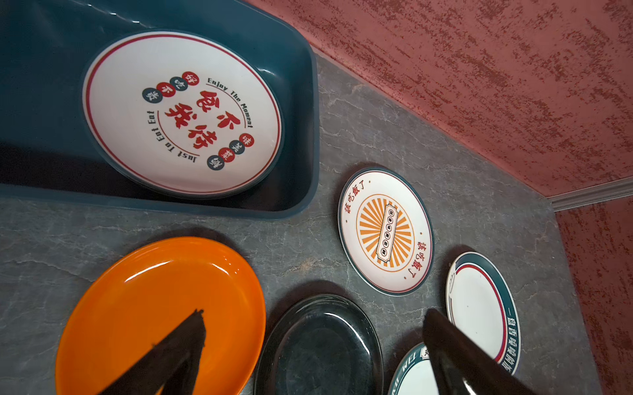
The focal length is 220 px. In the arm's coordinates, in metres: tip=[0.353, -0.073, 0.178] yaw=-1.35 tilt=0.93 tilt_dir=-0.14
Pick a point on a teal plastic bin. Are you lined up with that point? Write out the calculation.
Teal plastic bin: pixel (308, 137)
Going straight down, the gripper lands at: (246, 306)
Gap right in the image ≈ 0.044 m
Gap up in the image ≈ 0.170 m
Image right, in the arm's axes = (cos(yaw), sin(yaw)) = (cos(-1.35), sin(-1.35)) = (0.219, -0.976)
Image up, in the arm's axes = (-sin(yaw), cos(yaw)) = (0.976, 0.219)
Move = gap right × image right + gap up × image up = 0.044 × (0.219, -0.976) + 0.170 × (0.976, 0.219) = (0.176, -0.006) m
Goal = tip + move = (0.353, -0.073) + (0.176, -0.006) = (0.529, -0.079) m
Distance to move = √(0.176² + (-0.006)²) = 0.176 m
Lined up (within 0.02 m)? 0.176 ≥ 0.02, so no
